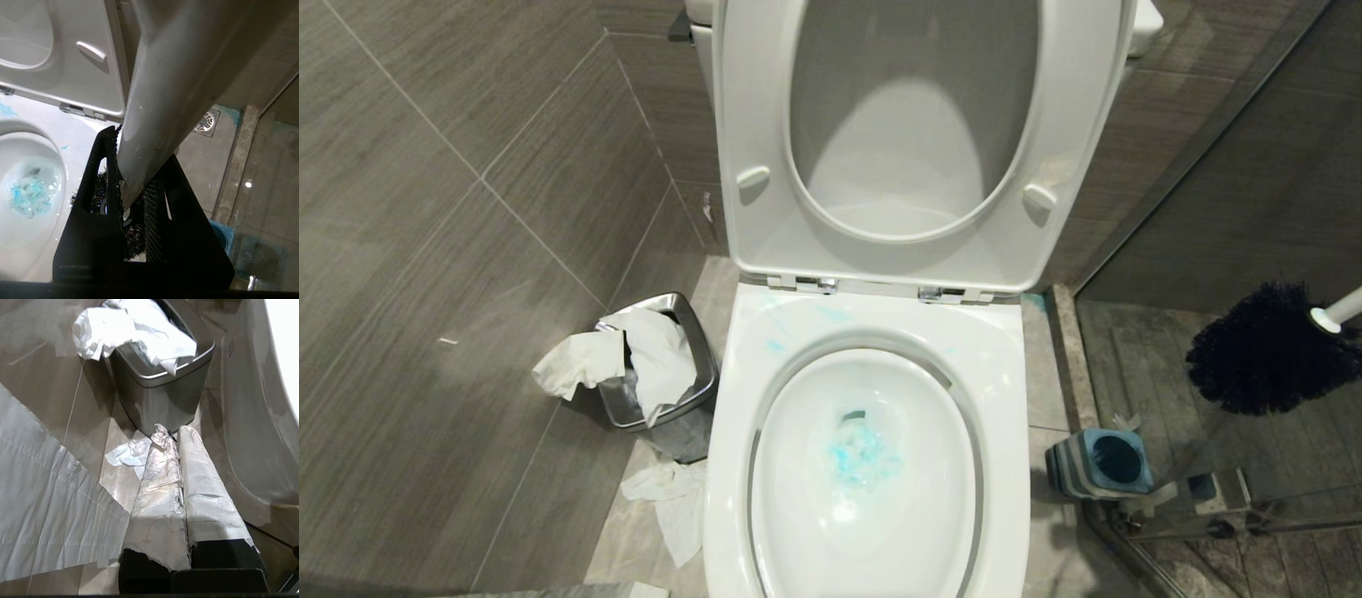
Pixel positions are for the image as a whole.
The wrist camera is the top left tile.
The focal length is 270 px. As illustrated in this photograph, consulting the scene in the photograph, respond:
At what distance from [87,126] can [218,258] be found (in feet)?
1.499

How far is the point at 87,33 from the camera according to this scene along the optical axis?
1.059 ft

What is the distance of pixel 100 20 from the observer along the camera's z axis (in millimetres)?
304

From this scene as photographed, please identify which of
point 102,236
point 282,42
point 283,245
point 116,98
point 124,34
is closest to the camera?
point 102,236

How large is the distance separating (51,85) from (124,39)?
174 millimetres

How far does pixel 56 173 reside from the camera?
62.4cm

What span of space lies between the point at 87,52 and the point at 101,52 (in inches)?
0.81

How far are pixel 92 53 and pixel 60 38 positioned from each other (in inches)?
1.79

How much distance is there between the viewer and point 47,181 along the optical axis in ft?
2.069

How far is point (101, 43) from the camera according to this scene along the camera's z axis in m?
0.334

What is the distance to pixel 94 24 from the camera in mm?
310

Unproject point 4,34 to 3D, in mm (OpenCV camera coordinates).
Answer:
(-230, -184, 391)

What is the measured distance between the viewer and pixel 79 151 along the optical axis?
49.4 cm

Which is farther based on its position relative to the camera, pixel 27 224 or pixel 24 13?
pixel 27 224

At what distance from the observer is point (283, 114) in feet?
2.876

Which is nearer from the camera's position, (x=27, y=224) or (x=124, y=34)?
(x=124, y=34)

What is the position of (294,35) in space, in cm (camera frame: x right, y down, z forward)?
(32.0, -25.6, 65.9)
